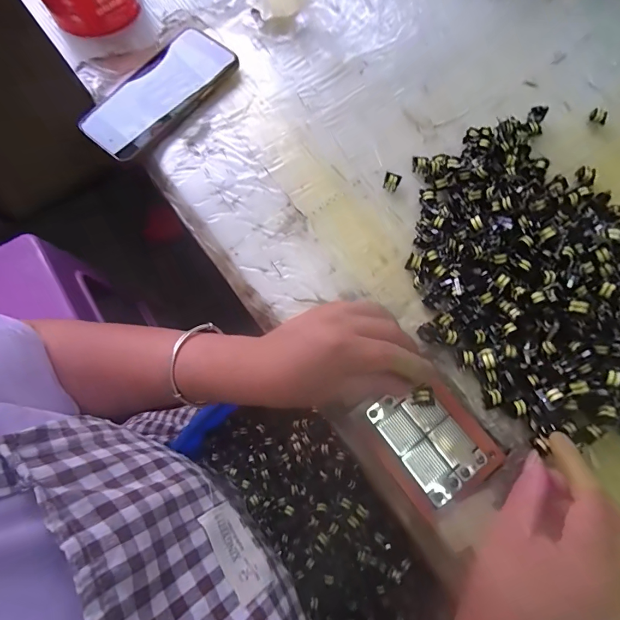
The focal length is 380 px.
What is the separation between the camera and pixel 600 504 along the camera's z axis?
0.726ft

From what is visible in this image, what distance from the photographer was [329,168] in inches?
14.29

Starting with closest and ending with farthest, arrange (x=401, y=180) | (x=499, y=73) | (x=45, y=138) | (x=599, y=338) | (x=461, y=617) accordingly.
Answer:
1. (x=461, y=617)
2. (x=599, y=338)
3. (x=401, y=180)
4. (x=499, y=73)
5. (x=45, y=138)

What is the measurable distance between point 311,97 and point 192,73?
128 millimetres

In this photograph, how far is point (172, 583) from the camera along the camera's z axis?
0.661 ft

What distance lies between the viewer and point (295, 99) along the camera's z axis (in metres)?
0.39

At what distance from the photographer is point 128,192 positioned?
1175 millimetres

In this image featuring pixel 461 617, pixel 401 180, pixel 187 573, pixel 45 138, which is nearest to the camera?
pixel 187 573

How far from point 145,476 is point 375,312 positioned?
0.18m

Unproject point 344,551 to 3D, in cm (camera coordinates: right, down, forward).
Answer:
(3.0, 21.6, 34.2)

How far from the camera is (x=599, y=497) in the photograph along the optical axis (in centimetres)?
22.2

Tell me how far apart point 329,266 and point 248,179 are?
0.385 feet

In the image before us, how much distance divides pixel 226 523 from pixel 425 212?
0.29 meters

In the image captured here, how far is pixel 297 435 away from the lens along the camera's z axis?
0.41 m

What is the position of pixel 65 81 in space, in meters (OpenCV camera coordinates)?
(-0.507, -0.474, 0.795)

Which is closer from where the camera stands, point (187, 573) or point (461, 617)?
point (187, 573)

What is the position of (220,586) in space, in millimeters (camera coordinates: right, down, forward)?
(-50, 154, 213)

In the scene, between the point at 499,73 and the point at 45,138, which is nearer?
the point at 499,73

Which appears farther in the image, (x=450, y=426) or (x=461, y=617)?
(x=450, y=426)

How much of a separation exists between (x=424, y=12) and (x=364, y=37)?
8.6cm

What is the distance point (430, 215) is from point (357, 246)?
0.07m

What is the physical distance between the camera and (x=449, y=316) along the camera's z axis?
29.7 centimetres

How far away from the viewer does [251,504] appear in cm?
40.1
